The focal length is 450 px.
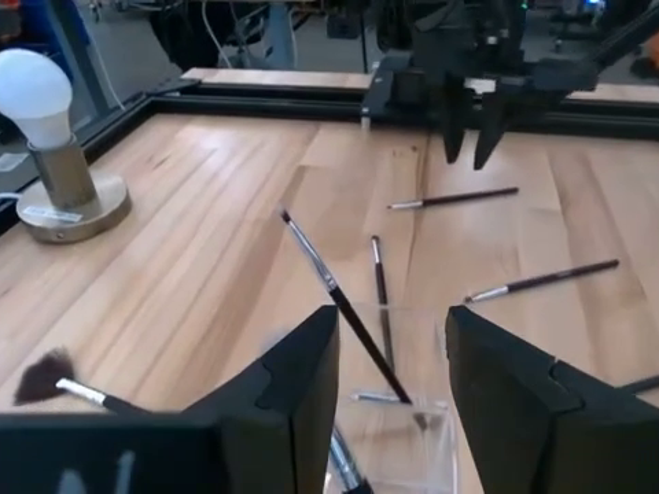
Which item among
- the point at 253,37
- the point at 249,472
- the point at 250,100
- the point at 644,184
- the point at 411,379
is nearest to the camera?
the point at 249,472

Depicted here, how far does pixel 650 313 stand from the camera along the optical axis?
314 millimetres

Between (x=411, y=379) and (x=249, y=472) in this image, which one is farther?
(x=411, y=379)

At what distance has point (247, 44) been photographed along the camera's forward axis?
6.646ft

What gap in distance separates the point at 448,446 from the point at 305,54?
215.7 cm

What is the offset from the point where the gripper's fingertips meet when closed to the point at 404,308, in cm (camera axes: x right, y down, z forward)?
(4.1, 2.6, 22.7)

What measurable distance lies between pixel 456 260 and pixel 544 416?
322 mm

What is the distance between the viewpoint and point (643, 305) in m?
0.320

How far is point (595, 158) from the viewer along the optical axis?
487mm

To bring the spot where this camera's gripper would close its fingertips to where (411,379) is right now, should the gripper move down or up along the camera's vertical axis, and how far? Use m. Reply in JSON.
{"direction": "down", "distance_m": 0.067}

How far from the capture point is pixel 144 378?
303 millimetres

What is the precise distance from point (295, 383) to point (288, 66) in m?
2.235

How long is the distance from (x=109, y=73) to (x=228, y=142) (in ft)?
9.036

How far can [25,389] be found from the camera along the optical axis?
0.303m

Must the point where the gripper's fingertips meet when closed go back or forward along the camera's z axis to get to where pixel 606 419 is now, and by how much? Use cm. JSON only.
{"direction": "back", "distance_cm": 5.4}

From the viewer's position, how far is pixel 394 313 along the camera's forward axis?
33.1 centimetres

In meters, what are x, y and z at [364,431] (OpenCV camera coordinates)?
(0.021, 0.110, 0.263)

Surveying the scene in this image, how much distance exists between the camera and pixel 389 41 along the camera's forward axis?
50.5 cm

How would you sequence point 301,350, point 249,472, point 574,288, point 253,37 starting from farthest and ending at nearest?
point 253,37 → point 574,288 → point 301,350 → point 249,472

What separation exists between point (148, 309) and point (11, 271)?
0.482 ft

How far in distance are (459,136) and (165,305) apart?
0.301 metres

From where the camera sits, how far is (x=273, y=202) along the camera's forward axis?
0.455 metres

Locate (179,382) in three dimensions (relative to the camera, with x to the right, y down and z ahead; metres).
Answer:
(-0.099, 0.090, 0.299)

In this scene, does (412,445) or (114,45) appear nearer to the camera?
(412,445)

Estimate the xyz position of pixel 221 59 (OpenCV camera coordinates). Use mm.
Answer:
(-477, -832, 2003)

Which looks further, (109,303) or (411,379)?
(109,303)

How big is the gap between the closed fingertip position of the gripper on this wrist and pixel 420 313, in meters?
0.229
